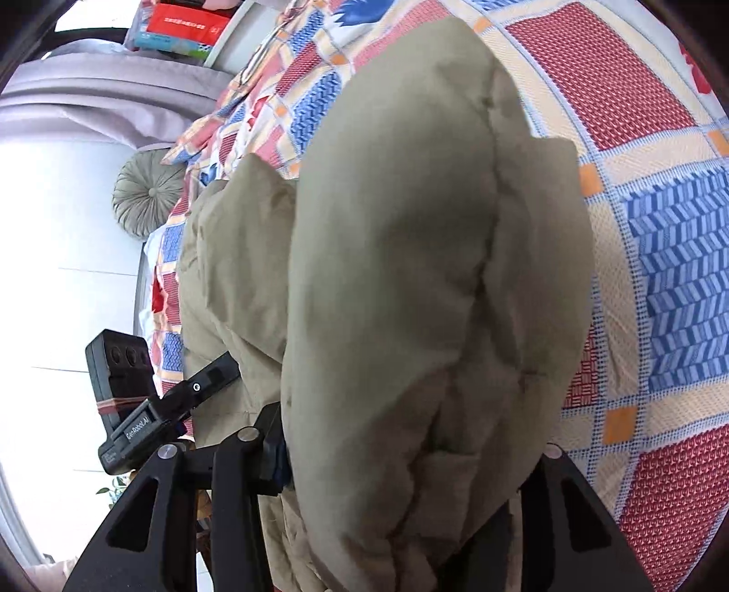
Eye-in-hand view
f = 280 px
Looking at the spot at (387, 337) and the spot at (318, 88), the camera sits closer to the spot at (387, 337).
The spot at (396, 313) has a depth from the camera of 5.7 centimetres.
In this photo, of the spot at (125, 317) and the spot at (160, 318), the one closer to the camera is the spot at (160, 318).
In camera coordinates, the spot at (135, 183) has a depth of 70.5 centimetres.
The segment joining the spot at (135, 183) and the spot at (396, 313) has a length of 114.3 centimetres.
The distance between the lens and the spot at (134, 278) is 80.6 centimetres.
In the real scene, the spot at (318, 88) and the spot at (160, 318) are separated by 66.7 centimetres, point to point.
